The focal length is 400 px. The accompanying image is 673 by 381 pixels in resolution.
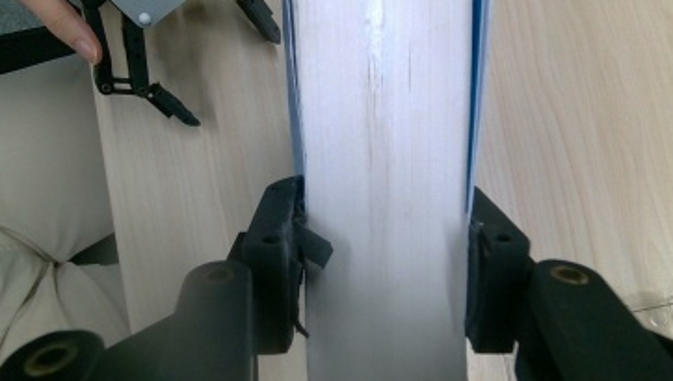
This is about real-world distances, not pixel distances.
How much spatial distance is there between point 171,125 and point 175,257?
0.344 ft

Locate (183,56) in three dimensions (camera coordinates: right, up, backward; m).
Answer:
(-0.125, 0.109, -0.324)

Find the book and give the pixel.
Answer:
(385,103)

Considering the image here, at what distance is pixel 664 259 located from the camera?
0.33 metres

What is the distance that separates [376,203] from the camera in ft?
0.28

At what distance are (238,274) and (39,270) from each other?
0.43m

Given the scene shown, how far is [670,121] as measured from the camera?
338 millimetres

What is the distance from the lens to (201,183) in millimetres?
318

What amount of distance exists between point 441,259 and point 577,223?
299 millimetres

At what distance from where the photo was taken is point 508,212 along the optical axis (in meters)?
0.33

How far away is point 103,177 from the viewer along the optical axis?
41.0 cm

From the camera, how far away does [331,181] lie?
86 millimetres

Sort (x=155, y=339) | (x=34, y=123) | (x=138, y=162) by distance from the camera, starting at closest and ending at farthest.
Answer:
(x=155, y=339), (x=138, y=162), (x=34, y=123)

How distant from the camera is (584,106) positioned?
0.34 metres

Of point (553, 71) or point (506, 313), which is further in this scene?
point (553, 71)

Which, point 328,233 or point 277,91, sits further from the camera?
point 277,91

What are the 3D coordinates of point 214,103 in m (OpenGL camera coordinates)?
(-0.098, 0.071, -0.323)

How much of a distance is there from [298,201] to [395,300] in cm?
3.1
